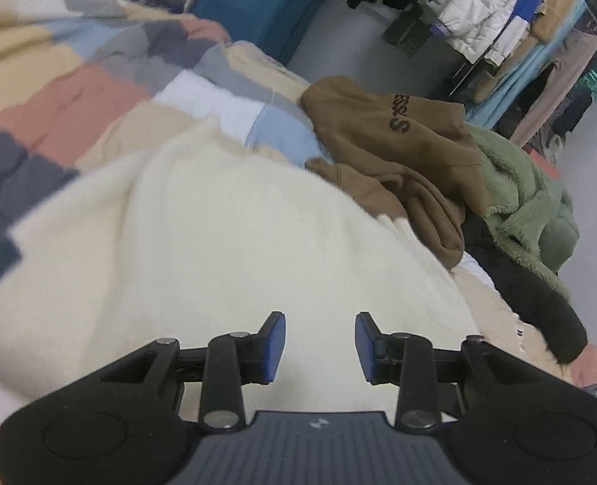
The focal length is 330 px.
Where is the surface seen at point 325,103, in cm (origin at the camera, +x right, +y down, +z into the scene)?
(6.0, -32.7, 74.7)

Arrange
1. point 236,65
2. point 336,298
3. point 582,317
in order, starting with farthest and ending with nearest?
point 582,317 → point 236,65 → point 336,298

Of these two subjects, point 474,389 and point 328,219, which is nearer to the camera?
point 474,389

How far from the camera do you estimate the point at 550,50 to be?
1.310 metres

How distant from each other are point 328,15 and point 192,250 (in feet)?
8.458

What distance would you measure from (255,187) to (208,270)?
134 mm

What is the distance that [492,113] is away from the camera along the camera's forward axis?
162.2 centimetres

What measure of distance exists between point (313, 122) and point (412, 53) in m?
1.662

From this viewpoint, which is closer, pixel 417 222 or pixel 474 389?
pixel 474 389

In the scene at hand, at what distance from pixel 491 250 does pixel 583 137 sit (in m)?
2.255

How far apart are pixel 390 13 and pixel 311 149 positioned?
2.204 meters

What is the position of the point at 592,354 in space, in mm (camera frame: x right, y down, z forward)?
(774, 301, 600)

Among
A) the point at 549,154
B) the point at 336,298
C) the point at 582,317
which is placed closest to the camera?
the point at 336,298

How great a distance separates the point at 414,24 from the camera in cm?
181.9

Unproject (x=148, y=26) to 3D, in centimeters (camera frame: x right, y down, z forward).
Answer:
(-34.6, -48.1, 58.5)

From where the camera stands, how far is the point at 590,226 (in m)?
1.638

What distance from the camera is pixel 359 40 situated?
223.5 centimetres

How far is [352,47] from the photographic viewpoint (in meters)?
2.282

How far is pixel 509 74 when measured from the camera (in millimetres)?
1425

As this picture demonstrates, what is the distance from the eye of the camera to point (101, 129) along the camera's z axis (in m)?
0.381

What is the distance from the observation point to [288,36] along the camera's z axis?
2139 mm

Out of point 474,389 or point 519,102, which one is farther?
point 519,102

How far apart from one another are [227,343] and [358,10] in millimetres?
2730
